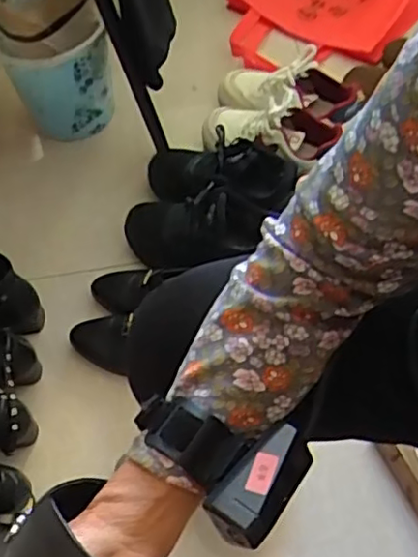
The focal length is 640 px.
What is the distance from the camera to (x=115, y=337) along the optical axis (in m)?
0.898

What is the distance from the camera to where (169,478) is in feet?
1.133

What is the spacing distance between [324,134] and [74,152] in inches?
17.12

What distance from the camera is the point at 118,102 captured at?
1133 mm

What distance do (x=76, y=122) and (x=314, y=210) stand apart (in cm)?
82.8

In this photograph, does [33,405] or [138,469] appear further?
[33,405]

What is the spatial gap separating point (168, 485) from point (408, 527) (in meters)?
0.580

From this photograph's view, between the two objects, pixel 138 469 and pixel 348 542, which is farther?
pixel 348 542

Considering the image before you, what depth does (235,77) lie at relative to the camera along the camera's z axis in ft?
3.769

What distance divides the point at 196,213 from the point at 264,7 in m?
0.581

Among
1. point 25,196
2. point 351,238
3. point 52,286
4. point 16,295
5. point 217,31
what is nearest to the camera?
point 351,238

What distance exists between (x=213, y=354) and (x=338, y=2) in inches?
43.62

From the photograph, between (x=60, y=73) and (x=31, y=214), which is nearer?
(x=60, y=73)

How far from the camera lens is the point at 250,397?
367 mm

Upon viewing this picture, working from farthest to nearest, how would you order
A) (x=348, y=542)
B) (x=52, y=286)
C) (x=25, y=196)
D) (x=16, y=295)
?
(x=25, y=196), (x=52, y=286), (x=16, y=295), (x=348, y=542)

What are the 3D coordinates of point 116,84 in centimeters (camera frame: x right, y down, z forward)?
(-15.8, -32.5, 111.1)

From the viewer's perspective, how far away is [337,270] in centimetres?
37.1

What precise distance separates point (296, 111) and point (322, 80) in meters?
0.119

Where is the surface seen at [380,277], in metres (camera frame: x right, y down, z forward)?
(0.098, 0.000, 0.373)

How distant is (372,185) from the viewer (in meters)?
0.328

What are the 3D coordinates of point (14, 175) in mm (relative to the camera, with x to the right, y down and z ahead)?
(-345, -181, 1134)

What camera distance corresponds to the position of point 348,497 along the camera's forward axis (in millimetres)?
827

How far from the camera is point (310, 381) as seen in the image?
0.388 metres
